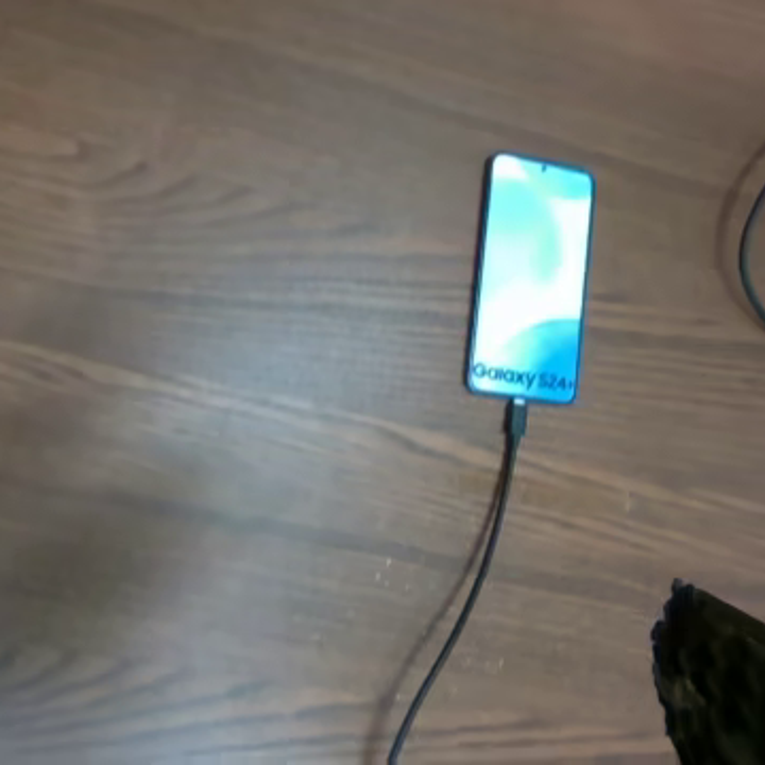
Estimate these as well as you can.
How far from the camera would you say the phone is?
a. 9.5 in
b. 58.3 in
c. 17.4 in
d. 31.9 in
c. 17.4 in
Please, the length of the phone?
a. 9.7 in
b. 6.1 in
b. 6.1 in
